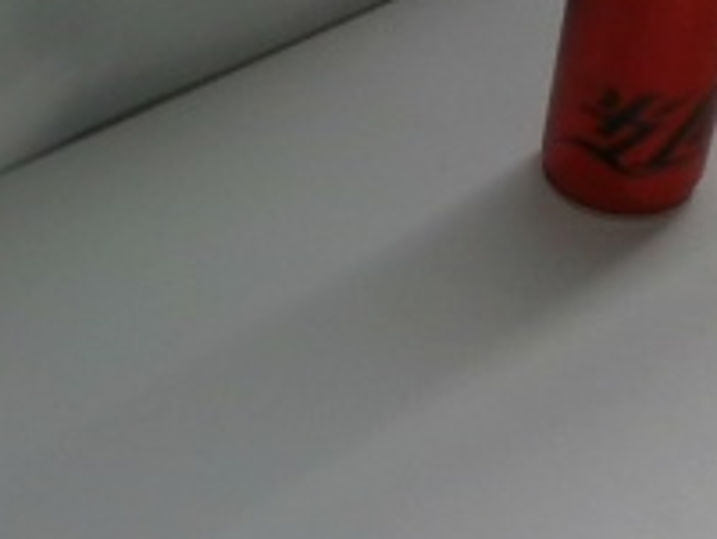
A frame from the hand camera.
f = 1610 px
- distance camera the point at (x=647, y=269)
- 534 mm
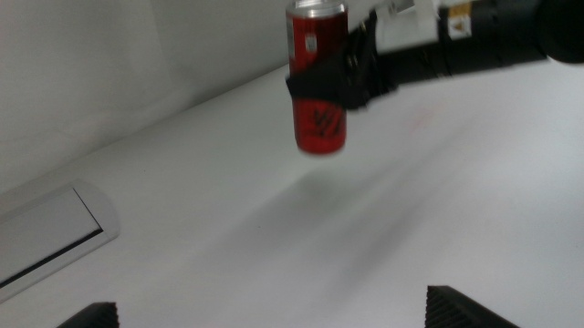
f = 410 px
- distance camera the point at (x=114, y=290)
- 387 mm
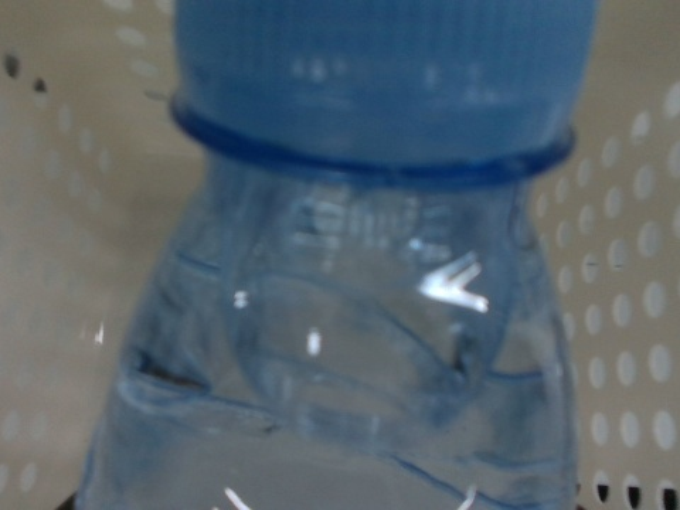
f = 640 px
- distance camera the point at (x=47, y=128)
- 221 mm
